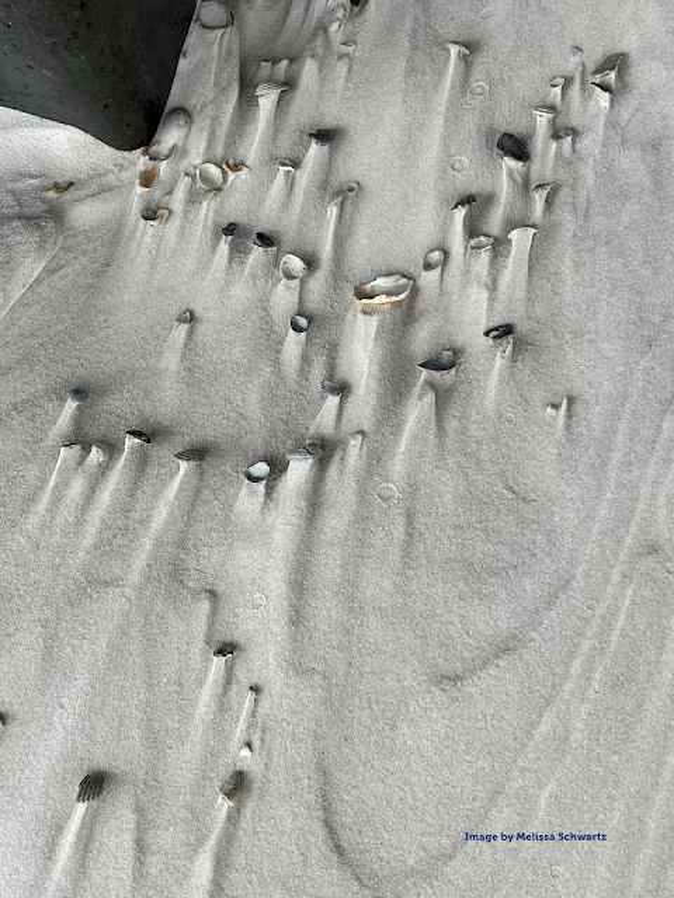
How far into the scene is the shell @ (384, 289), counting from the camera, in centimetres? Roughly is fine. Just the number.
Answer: 155
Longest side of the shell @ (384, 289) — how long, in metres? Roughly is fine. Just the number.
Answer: 0.07
